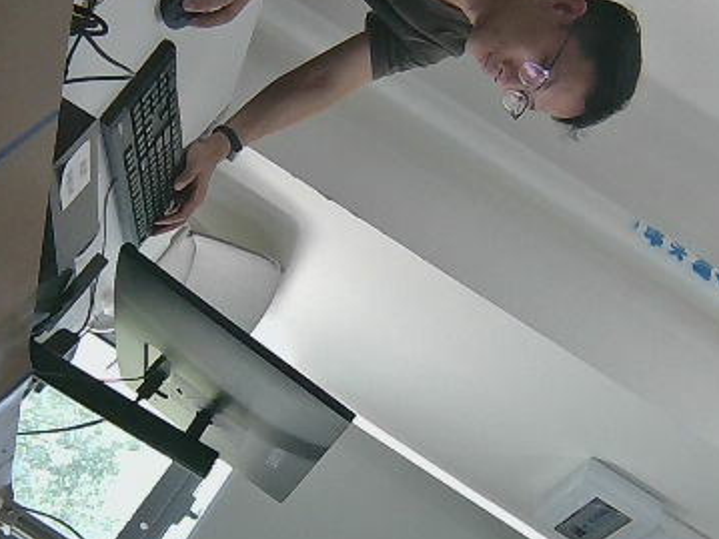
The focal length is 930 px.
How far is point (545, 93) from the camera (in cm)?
148.1
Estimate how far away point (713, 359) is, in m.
2.469
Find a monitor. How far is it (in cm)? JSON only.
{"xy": [237, 399], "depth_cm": 113.4}
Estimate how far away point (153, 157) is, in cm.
132.3
